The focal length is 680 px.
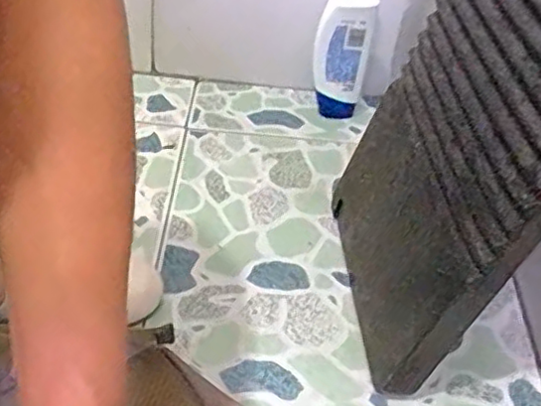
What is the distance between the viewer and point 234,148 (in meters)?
0.640

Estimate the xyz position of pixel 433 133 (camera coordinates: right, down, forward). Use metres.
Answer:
(0.102, -0.044, 0.439)

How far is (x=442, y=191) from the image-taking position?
1.354ft

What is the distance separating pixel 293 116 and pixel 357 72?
3.07 inches

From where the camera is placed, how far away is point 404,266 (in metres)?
0.461

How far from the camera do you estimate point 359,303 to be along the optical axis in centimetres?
51.4

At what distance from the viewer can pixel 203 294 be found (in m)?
0.510

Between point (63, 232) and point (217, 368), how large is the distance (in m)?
0.257

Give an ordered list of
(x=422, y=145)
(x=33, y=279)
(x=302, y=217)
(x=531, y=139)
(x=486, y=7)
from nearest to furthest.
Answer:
(x=33, y=279)
(x=531, y=139)
(x=486, y=7)
(x=422, y=145)
(x=302, y=217)

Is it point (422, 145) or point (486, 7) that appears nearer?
point (486, 7)

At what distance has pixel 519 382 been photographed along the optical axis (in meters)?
0.480

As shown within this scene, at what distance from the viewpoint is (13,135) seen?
236mm

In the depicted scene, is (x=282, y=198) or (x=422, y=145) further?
(x=282, y=198)

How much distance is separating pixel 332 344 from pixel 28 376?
0.294 meters

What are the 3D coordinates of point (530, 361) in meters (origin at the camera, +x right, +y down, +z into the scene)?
(0.182, 0.112, 0.495)

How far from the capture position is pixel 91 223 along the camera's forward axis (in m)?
0.238

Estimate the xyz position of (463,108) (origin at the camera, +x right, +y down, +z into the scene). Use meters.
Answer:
(0.113, -0.056, 0.414)

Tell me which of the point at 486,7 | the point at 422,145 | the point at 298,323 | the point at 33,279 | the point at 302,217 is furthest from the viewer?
the point at 302,217

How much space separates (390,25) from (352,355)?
348mm

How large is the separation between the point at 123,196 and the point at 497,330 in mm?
361

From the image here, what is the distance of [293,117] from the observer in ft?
2.261

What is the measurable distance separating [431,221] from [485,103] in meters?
0.078

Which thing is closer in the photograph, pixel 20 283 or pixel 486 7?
pixel 20 283
